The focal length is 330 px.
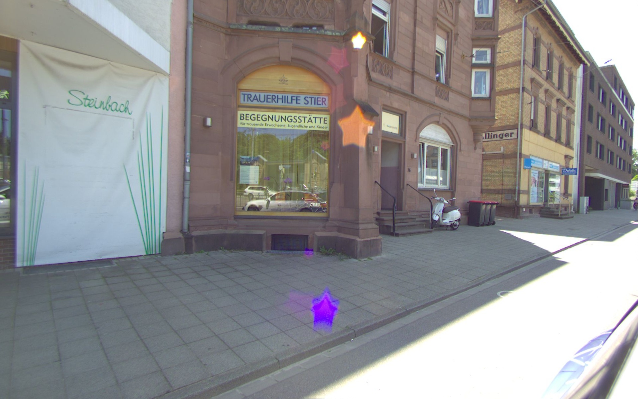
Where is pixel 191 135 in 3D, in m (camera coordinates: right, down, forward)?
(-2.46, -1.15, 6.56)

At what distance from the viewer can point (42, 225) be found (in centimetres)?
507

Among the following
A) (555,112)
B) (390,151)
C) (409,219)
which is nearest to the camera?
(409,219)

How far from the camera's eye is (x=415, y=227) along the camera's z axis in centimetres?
1062

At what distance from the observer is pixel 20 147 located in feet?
16.0

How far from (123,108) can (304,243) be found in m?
4.27

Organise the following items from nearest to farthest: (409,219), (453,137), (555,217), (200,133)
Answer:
1. (200,133)
2. (409,219)
3. (453,137)
4. (555,217)

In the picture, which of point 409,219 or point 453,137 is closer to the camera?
point 409,219

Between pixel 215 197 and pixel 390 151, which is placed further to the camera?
pixel 390 151

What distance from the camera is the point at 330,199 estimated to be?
7386 millimetres

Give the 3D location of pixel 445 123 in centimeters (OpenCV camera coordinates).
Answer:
(523, -277, 1323)

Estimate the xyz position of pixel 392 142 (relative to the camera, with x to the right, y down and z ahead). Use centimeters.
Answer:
(278, -183, 1181)

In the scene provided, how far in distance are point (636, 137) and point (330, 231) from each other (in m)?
72.9

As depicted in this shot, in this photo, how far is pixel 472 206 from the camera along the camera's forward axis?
14.1 meters

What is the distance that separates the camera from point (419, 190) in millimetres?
11096

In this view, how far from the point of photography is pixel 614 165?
41.2 m

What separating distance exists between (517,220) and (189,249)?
702 inches

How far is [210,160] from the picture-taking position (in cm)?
683

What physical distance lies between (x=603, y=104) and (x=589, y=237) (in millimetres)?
32392

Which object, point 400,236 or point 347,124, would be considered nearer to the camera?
point 347,124

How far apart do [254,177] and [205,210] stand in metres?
1.30

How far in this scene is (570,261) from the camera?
24.8 ft

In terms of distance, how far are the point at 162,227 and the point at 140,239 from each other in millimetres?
421
